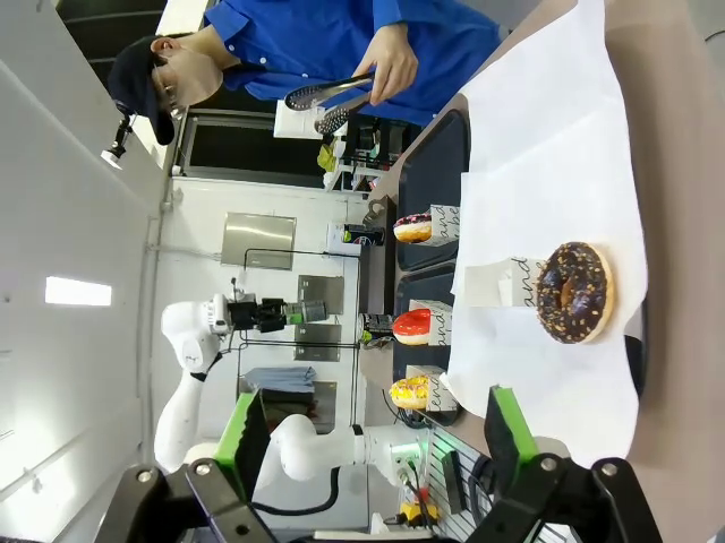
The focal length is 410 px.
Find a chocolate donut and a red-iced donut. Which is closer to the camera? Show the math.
Chocolate donut: pixel (574, 287), depth ≈ 32.5 cm
Red-iced donut: pixel (411, 327), depth ≈ 64.9 cm
Depths: 32.5 < 64.9
Answer: chocolate donut
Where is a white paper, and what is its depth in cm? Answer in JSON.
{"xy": [549, 181], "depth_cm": 40.0}
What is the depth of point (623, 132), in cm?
27.5
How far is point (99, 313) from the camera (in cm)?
329.6
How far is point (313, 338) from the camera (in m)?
4.597
